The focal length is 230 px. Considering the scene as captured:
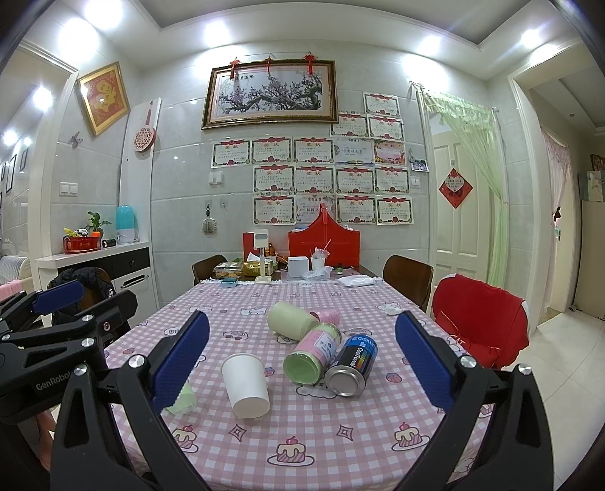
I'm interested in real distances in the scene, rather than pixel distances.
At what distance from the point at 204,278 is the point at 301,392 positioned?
863 millimetres

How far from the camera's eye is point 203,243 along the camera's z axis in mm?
1534

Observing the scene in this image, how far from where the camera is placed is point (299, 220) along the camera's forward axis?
59.94 inches

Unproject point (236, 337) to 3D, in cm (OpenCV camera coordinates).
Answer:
(-15.5, 21.8, 52.1)

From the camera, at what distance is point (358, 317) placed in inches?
24.88

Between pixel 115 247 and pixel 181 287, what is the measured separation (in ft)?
1.935

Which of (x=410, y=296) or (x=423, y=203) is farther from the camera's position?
(x=423, y=203)

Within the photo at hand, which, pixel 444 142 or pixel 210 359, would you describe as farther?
pixel 444 142

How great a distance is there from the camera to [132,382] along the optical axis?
0.052m

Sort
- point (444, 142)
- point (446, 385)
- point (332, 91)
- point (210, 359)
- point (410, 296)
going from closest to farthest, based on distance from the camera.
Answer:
point (446, 385) → point (210, 359) → point (410, 296) → point (332, 91) → point (444, 142)

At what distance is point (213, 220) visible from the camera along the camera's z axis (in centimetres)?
151.8

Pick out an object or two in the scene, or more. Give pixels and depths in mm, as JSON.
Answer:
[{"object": "red-covered chair", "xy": [480, 325], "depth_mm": 529}, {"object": "cream cylinder", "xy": [293, 321], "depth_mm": 494}, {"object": "dark blue can", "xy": [352, 365], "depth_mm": 309}, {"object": "pink roll", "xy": [325, 315], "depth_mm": 534}, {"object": "pink-and-green canister", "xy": [314, 349], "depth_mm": 358}]

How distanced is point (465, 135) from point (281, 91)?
4.941 feet

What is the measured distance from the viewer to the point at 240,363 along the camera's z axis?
0.311 meters

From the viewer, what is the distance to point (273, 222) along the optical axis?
152.2cm

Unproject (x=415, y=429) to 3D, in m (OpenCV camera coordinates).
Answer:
(0.157, 0.250, 0.216)

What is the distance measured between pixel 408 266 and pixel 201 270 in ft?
3.302

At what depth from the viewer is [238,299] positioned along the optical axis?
0.802 metres
